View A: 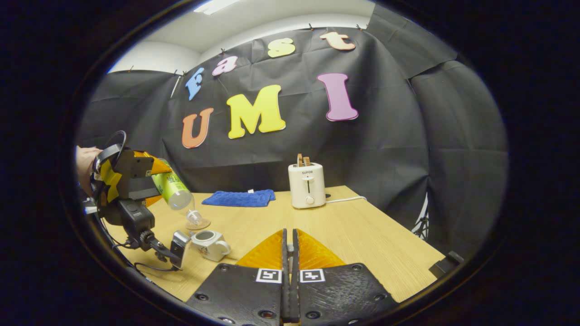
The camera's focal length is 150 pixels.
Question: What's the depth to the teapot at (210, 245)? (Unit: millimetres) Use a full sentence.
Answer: The range from the camera to the teapot at (210, 245) is 184 mm.

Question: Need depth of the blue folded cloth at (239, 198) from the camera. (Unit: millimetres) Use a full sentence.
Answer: Relative to the camera, the blue folded cloth at (239, 198) sits at a depth of 633 mm.

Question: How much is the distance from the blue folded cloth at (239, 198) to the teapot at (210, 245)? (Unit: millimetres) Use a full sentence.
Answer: From the blue folded cloth at (239, 198) to the teapot at (210, 245) it is 462 mm.

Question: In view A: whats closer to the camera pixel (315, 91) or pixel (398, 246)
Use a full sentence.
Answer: Of pixel (315, 91) and pixel (398, 246), the shallower in depth is pixel (398, 246).

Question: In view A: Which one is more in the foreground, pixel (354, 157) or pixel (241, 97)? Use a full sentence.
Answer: Looking at pixel (354, 157) and pixel (241, 97), the camera sits closer to pixel (354, 157).

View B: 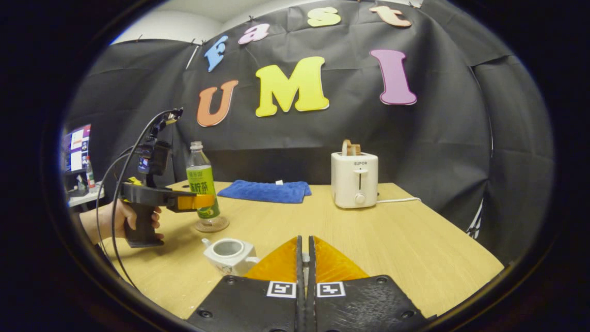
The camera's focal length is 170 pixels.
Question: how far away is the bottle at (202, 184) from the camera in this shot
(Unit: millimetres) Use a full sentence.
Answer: From where the picture was taken, the bottle at (202, 184) is about 310 mm away.

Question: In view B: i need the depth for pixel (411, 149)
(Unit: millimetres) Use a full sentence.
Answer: By my estimate, pixel (411, 149) is 526 mm from the camera.

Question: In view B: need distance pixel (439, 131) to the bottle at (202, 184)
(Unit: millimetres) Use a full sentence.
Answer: Taking depth into account, pixel (439, 131) and the bottle at (202, 184) are 795 mm apart.

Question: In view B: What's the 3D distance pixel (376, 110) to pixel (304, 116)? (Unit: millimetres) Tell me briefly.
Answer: As the crow flies, pixel (376, 110) to pixel (304, 116) is 302 mm.

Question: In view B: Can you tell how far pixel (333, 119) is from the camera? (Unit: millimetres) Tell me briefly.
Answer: The scene depth at pixel (333, 119) is 628 mm.

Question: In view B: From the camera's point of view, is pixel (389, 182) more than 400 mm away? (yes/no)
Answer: Yes

